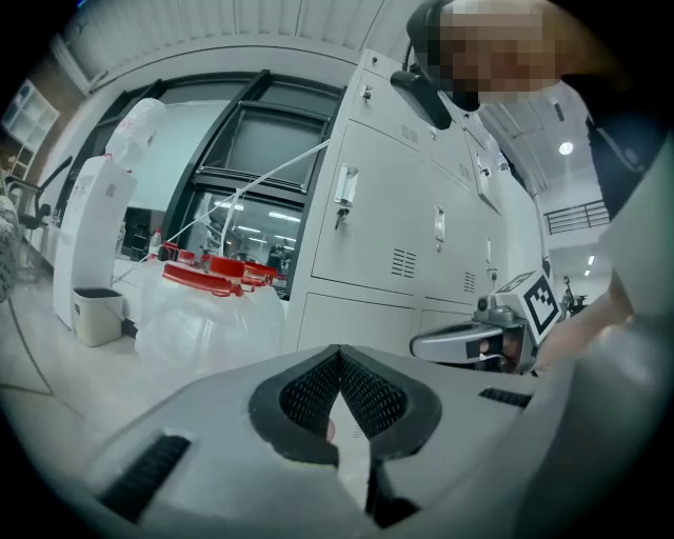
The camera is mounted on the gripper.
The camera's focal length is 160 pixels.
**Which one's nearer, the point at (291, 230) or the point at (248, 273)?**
The point at (248, 273)

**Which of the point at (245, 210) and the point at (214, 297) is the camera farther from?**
The point at (245, 210)

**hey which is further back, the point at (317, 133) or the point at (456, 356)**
The point at (317, 133)

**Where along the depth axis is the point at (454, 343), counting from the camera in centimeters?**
Around 13.5 cm

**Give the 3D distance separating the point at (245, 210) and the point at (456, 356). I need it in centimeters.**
Around 128.3 cm

